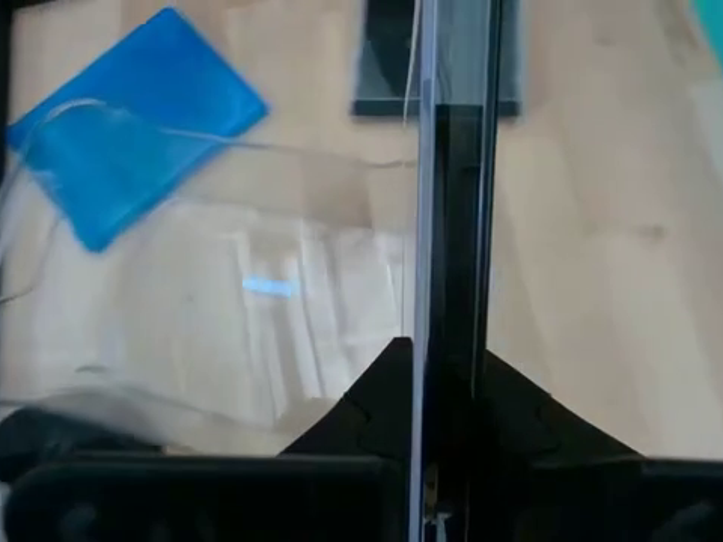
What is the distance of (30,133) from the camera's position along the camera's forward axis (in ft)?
1.331

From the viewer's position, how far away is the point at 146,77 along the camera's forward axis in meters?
0.406

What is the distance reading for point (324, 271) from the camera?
0.346 metres

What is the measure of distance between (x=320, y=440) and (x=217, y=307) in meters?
0.303

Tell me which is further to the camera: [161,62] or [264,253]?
[161,62]

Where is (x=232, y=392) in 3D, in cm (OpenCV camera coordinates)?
(-8.8, 8.3, 33.1)

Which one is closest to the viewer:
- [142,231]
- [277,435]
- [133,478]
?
[133,478]

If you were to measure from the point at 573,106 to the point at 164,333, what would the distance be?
34.1 centimetres

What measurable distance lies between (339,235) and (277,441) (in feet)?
0.483

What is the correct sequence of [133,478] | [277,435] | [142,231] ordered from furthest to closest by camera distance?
[142,231] → [277,435] → [133,478]

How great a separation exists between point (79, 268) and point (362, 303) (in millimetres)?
220

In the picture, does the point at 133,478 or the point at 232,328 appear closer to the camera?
the point at 133,478

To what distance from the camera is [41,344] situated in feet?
1.177

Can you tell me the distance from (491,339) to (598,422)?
8.1cm

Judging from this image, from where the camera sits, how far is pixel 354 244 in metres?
0.349

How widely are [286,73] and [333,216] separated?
134 millimetres

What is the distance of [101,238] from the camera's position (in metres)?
0.372

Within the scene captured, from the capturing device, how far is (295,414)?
0.322 meters

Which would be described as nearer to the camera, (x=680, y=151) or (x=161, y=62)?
(x=680, y=151)

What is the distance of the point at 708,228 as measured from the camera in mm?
321

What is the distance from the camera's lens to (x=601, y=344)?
1.018ft

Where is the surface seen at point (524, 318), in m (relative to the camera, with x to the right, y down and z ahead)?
(0.108, 0.031, 0.321)

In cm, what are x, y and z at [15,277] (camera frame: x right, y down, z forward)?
(-26.7, 0.5, 37.6)
